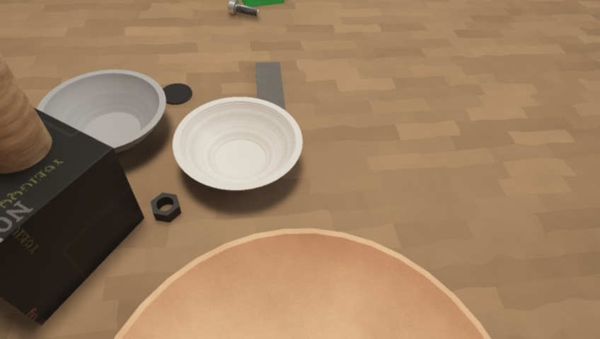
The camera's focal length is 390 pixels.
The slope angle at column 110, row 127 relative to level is 0 degrees.
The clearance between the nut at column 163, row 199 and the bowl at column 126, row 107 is 3.9 cm.
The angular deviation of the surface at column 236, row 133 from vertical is 52 degrees.
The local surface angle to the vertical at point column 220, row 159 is 90 degrees.
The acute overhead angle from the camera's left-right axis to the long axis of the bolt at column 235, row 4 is 18 degrees.
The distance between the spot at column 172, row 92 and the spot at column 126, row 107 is 3.9 cm.
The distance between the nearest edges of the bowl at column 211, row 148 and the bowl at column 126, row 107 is 1.4 cm.
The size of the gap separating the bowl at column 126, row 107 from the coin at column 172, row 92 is 1.7 cm.
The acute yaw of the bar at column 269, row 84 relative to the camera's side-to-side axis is 84 degrees.
